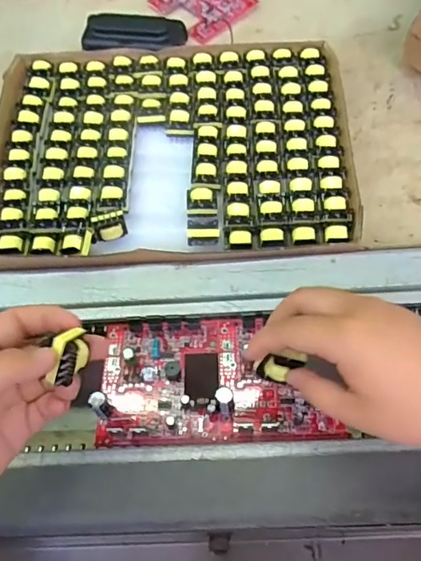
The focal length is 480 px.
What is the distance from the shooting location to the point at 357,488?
280 mm

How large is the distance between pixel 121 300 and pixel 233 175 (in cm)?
14.1

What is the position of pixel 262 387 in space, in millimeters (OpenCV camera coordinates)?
(36, 75, 330)

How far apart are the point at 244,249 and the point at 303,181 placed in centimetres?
8.0

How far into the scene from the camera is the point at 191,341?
0.353 meters

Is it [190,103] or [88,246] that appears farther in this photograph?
[190,103]

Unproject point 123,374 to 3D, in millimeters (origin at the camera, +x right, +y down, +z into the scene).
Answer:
(-63, 68, 342)

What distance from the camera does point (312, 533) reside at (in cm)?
31.9

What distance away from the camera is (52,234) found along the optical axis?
384 mm

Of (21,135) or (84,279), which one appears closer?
(84,279)

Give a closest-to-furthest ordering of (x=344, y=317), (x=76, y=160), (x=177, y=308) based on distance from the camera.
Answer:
(x=344, y=317), (x=177, y=308), (x=76, y=160)

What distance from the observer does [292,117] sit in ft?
1.421

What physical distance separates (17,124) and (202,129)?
6.52 inches

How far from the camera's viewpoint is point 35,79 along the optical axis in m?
0.465

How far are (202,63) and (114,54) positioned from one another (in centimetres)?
8.8

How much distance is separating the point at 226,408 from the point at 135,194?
0.198 m

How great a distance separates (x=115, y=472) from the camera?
11.59 inches

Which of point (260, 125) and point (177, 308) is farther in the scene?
point (260, 125)

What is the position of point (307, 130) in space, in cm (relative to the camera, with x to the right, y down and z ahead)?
(8.4, -12.9, 42.6)

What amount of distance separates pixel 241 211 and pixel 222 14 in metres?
0.268

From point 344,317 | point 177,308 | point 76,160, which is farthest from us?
point 76,160

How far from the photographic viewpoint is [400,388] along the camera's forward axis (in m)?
0.215

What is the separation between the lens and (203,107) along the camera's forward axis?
442 millimetres
